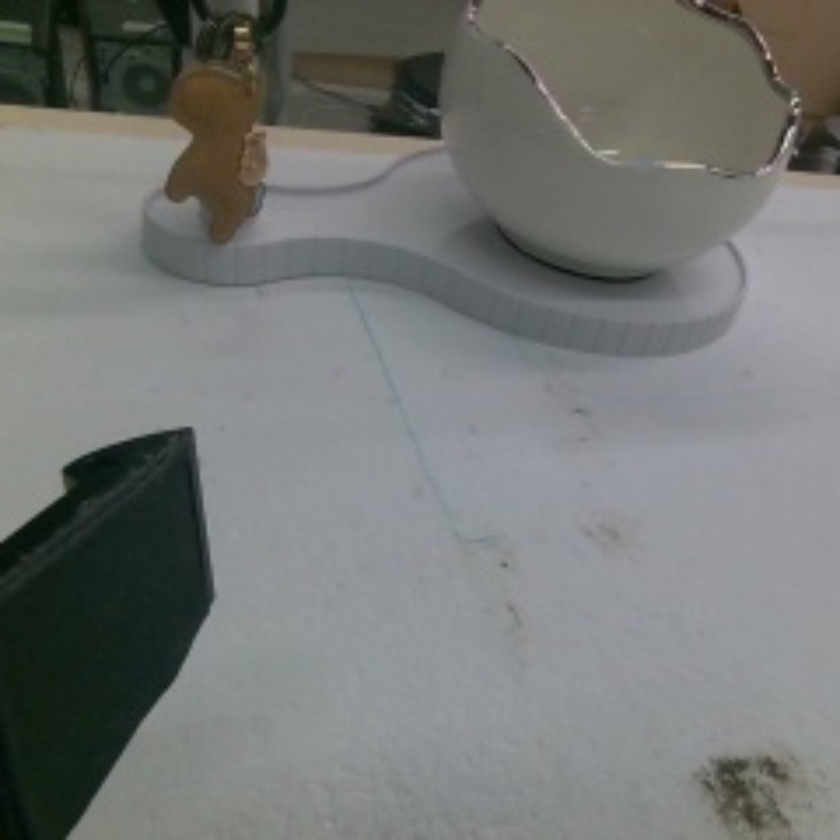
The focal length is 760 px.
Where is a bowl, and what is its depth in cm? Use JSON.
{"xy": [624, 110], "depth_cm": 33.9}
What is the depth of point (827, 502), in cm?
24.2
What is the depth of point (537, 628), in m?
0.180
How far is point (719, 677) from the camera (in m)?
0.180
